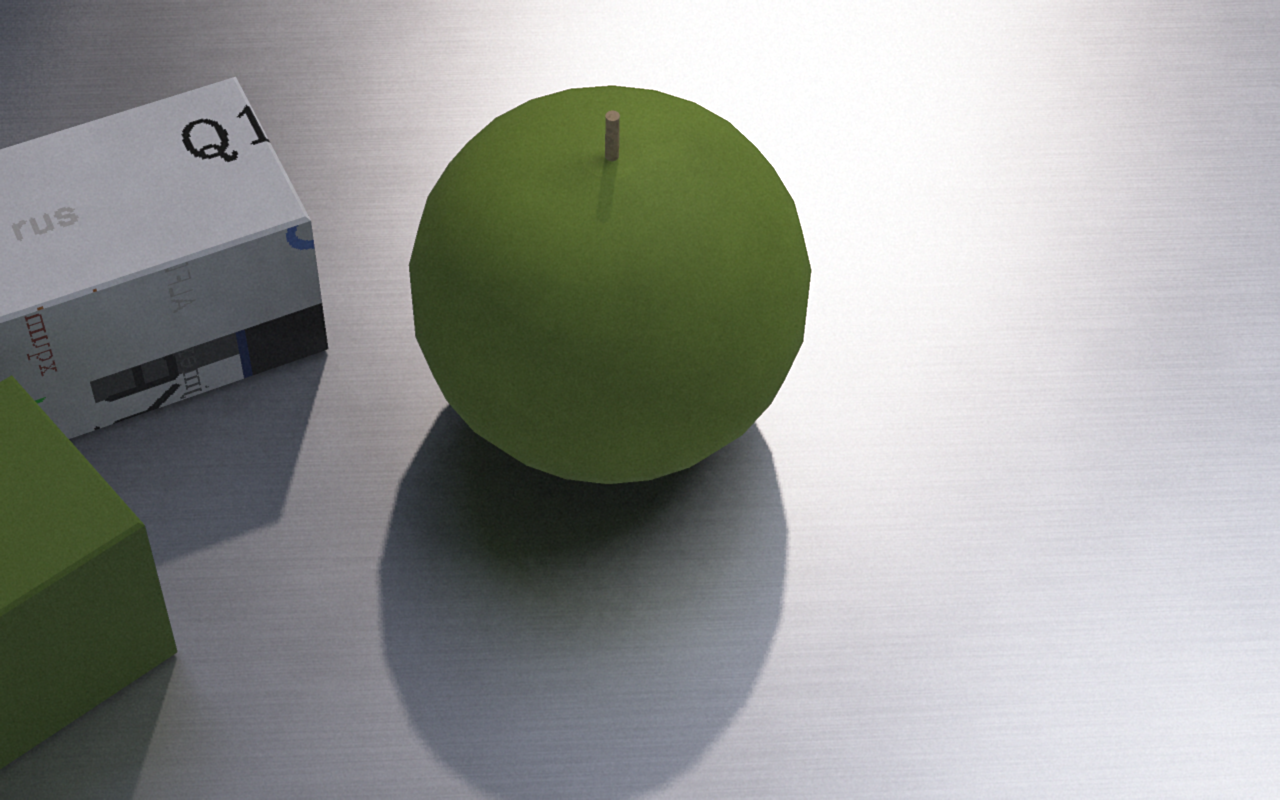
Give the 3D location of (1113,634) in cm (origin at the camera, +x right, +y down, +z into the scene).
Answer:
(8.9, 4.4, 44.5)

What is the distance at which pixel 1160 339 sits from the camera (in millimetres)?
489

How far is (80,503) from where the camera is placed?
0.407 m

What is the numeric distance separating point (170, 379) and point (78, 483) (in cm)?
6.1

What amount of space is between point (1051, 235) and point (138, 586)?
20.8 centimetres

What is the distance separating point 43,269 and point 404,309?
7.9 centimetres

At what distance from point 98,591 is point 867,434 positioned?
15.5 cm

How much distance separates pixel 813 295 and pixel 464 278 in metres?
0.099

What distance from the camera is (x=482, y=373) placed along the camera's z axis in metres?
0.425

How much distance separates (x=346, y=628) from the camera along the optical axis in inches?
17.45

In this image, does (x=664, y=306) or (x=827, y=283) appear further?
(x=827, y=283)

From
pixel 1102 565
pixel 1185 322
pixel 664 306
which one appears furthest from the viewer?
pixel 1185 322

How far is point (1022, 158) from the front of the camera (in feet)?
1.705

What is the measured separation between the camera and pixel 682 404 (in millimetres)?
423

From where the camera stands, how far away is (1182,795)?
0.425 meters

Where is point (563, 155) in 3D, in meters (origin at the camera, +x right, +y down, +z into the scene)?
(-0.014, -0.043, 0.423)

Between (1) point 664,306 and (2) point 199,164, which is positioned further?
(2) point 199,164

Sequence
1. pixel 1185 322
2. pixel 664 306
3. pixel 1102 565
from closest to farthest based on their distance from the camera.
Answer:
1. pixel 664 306
2. pixel 1102 565
3. pixel 1185 322

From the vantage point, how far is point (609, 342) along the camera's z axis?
414 mm

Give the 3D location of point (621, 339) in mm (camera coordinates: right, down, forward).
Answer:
(-3, -11, 414)

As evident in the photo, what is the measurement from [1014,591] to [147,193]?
0.596ft

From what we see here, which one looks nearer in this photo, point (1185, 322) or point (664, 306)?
point (664, 306)

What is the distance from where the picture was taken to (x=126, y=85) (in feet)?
1.733
